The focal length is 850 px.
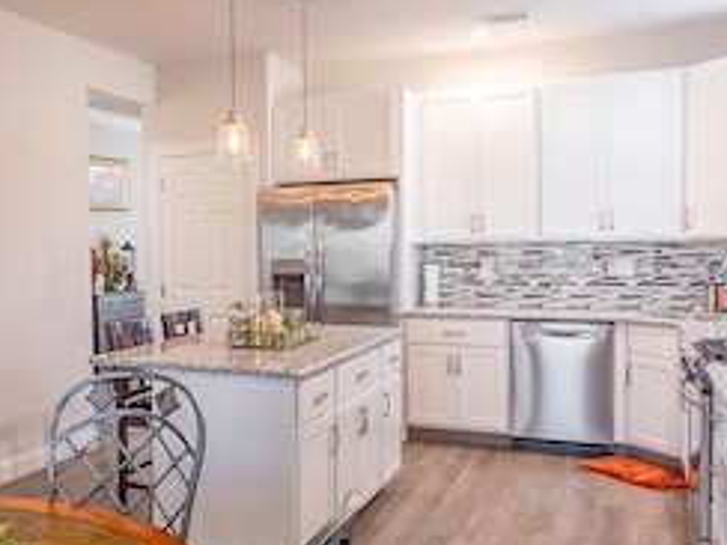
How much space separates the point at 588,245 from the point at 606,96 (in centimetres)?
101

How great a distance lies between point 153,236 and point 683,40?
3.69 meters

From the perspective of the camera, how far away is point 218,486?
326 cm

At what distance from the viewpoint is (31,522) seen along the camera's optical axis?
1729 millimetres

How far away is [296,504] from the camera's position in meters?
3.18

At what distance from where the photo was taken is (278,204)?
5936mm

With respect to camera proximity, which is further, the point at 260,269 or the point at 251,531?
the point at 260,269

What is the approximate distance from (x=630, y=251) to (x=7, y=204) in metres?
4.01

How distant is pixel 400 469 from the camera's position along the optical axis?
16.2ft

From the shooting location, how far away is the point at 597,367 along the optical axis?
217 inches

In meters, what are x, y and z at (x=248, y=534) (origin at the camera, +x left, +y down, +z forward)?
(0.46, 1.01, 3.25)

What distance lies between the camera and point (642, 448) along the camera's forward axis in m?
5.47

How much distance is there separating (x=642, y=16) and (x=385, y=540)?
3.52 metres

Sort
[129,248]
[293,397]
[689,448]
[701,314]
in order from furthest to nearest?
1. [129,248]
2. [701,314]
3. [689,448]
4. [293,397]

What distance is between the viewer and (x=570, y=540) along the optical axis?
401 centimetres

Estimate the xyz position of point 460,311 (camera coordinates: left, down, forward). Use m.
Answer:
(-0.57, 0.26, 5.79)

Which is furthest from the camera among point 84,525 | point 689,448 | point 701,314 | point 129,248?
point 129,248

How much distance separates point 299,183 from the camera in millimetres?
6041

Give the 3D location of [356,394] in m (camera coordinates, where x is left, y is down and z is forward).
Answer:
(0.06, 0.55, 3.88)

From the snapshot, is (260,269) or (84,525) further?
(260,269)

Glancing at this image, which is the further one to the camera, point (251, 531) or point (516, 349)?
point (516, 349)

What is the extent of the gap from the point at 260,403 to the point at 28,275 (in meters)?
2.23

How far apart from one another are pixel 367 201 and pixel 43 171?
2140 mm
